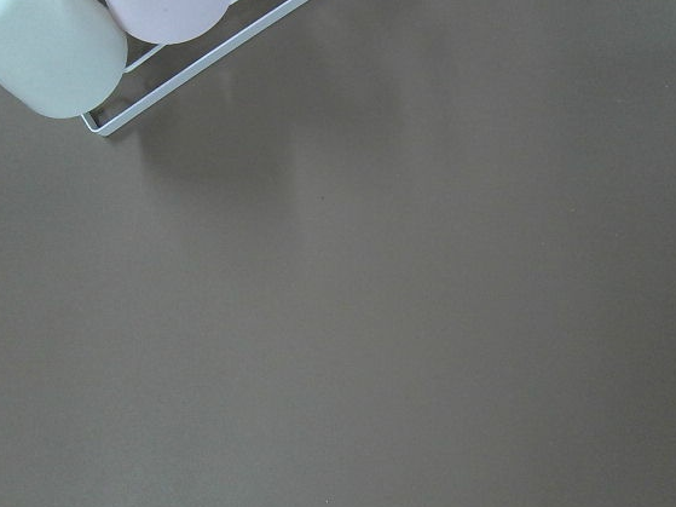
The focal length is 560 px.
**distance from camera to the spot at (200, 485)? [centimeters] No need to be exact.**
41 centimeters

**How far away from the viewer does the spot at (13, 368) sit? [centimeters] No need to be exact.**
42 centimeters

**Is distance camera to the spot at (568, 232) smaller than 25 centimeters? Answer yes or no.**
No

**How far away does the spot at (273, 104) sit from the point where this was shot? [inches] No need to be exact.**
16 inches

